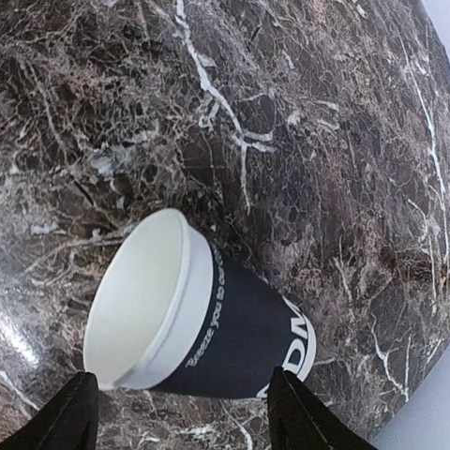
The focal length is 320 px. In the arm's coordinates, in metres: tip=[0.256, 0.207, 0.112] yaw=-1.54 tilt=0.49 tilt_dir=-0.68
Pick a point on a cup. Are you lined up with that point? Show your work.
Cup: pixel (184, 322)
Going straight down, the gripper lands at: (167, 364)
Error right in the image ≈ 0.006 m
Error up in the image ≈ 0.016 m
Image right, in the arm's axes = (cos(yaw), sin(yaw)) = (cos(-1.54), sin(-1.54)) = (0.031, -1.000)
Image up, in the arm's axes = (-sin(yaw), cos(yaw)) = (1.000, 0.031)
Move = error right × image right + error up × image up = 0.006 × (0.031, -1.000) + 0.016 × (1.000, 0.031) = (0.016, -0.006) m
Target = tip + move = (0.256, 0.207) + (0.016, -0.006) = (0.272, 0.201) m
Length of the move = √(0.016² + (-0.006)²) = 0.017 m
Lined up (within 0.02 m)? 0.017 < 0.02, so yes
